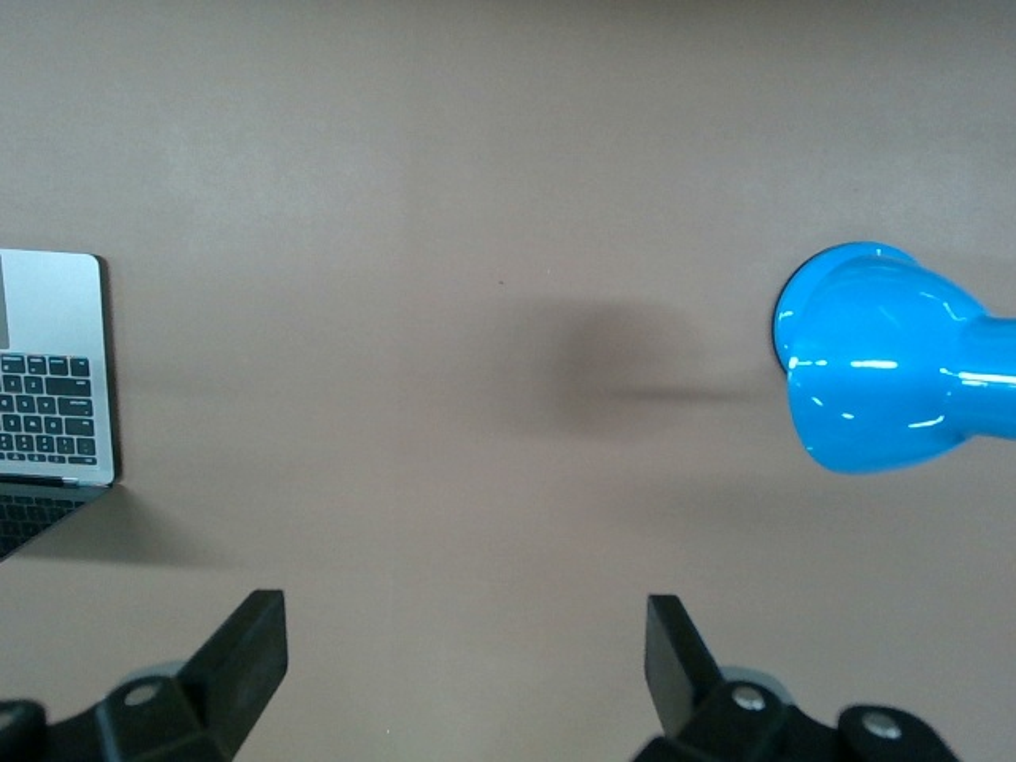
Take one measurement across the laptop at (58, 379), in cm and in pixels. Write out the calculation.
True size ≈ 23.2 cm
Edges: (58, 253), (58, 521)
Size in the image = 521 − 253 = 268 px
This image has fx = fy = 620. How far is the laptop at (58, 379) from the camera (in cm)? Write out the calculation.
Depth = focal length × true size ÷ size in the image = 620 × 23.2 ÷ 268 = 53.7 cm
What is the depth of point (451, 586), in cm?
59.2
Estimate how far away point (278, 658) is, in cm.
14.6
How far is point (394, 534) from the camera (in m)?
0.58
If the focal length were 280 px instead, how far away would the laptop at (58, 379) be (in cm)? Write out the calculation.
Depth = focal length × true size ÷ size in the image = 280 × 23.2 ÷ 268 = 24.2 cm
